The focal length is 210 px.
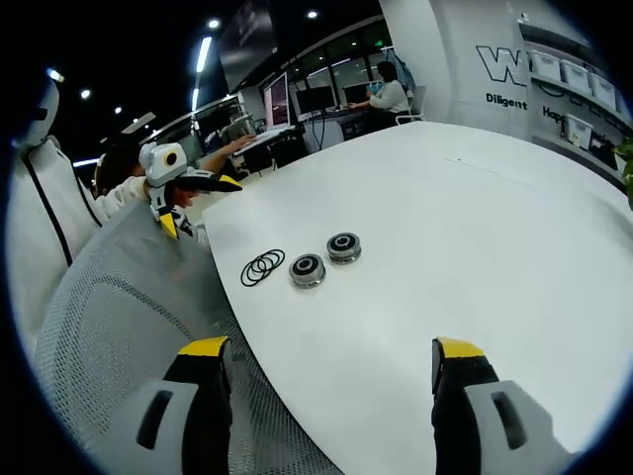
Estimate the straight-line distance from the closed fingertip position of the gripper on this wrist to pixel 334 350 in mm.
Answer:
55

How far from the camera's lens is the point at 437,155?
0.474 m

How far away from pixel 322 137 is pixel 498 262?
2265 mm

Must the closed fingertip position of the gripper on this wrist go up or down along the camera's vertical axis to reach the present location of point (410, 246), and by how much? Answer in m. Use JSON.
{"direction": "up", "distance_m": 0.057}

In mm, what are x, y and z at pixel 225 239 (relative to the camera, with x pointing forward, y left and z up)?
(379, 198, 7)

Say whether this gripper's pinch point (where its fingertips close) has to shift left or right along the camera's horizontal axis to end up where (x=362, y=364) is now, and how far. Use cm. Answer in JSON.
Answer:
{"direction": "right", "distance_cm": 2.7}

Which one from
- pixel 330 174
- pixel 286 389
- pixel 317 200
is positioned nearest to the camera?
pixel 286 389

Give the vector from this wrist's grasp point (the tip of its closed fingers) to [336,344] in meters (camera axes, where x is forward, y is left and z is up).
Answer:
(0.048, -0.006, -0.030)

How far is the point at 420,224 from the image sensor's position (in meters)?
0.275

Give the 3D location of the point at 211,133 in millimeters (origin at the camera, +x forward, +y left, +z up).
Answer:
(3085, 2131, 2053)

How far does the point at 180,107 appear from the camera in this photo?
10.041ft

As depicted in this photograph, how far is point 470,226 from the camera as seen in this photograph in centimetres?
24.5

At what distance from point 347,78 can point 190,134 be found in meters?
3.456

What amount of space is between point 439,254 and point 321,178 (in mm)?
353

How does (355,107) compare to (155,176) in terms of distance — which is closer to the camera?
(155,176)

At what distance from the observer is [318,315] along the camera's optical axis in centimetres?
20.4

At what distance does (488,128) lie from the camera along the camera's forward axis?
0.845 m

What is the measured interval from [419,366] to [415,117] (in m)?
2.282

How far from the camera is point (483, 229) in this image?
0.233 m

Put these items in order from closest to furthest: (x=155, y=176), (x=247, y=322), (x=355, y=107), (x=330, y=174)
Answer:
(x=247, y=322)
(x=155, y=176)
(x=330, y=174)
(x=355, y=107)

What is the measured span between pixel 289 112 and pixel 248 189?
37.3 cm

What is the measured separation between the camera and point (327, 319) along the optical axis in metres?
0.198

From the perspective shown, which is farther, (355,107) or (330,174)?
(355,107)

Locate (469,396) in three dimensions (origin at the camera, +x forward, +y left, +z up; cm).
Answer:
(4.5, -5.0, -5.3)

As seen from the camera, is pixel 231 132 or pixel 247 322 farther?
pixel 231 132

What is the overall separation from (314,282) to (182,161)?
31.2cm

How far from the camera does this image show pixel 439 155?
469 millimetres
